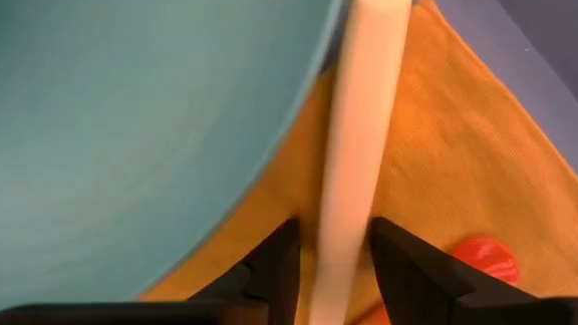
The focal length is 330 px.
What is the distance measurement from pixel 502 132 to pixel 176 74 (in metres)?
0.109

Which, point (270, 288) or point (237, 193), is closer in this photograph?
point (270, 288)

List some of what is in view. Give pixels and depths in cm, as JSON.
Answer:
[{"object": "cream utensil handle", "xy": [365, 108], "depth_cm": 9.1}, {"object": "yellow-orange napkin", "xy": [461, 179], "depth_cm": 10.1}]

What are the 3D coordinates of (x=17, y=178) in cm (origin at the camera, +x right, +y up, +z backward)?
(-9.5, -0.6, -11.7)

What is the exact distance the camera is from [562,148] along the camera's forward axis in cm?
10.6

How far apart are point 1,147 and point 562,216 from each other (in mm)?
188

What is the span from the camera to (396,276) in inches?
3.19

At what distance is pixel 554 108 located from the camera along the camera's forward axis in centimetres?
10.7

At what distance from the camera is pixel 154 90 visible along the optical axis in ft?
0.377

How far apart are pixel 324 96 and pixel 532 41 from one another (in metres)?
0.075

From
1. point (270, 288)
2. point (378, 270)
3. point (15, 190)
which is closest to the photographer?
point (270, 288)

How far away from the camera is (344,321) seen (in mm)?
105

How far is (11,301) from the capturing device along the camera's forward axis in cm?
10.7

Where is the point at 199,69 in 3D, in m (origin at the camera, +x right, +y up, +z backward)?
(-0.030, 0.032, -0.113)

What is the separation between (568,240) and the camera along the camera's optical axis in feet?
0.313

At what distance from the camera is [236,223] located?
11.3cm

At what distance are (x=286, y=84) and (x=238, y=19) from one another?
29 millimetres
